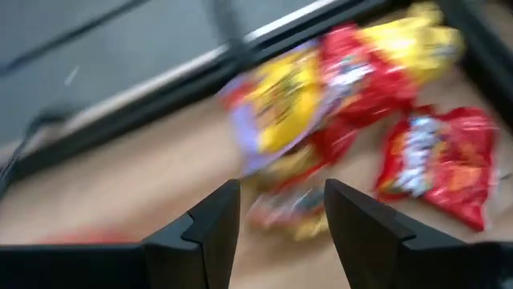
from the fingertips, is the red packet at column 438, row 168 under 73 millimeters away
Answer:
no
